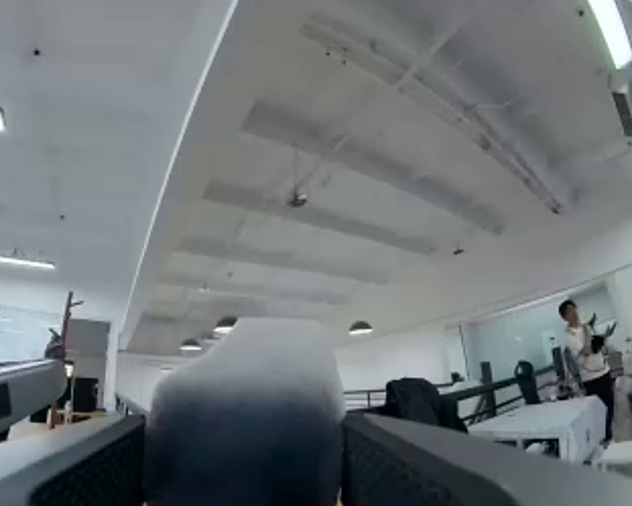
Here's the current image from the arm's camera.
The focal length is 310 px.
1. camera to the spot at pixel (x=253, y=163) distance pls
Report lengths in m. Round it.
Approx. 3.54 m
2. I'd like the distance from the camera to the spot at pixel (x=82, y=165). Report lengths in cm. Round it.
Approx. 300 cm
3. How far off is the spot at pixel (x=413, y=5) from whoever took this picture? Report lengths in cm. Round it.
Approx. 192 cm
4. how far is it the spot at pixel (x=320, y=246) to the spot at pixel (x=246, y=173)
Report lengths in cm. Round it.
Approx. 236 cm
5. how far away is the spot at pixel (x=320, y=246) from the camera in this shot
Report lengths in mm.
Approx. 5692 mm
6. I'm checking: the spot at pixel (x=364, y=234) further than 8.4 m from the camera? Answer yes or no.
No
